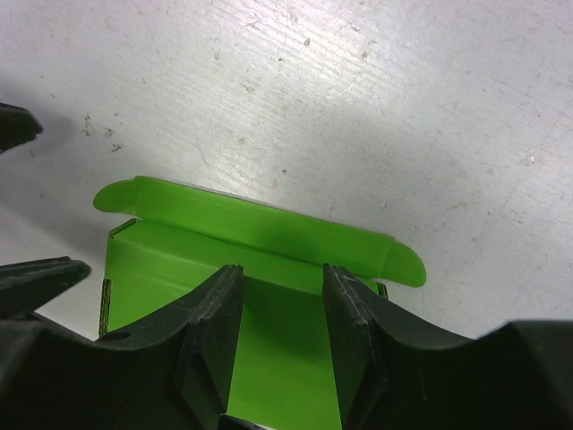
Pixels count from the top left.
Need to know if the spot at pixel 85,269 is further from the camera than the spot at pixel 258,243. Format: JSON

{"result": false}

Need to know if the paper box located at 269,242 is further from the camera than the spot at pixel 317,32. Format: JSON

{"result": true}

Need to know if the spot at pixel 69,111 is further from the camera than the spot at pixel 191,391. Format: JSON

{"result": true}

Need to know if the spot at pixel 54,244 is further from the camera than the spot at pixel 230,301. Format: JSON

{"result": true}

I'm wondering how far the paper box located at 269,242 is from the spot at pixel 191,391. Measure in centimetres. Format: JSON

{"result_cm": 9.8}

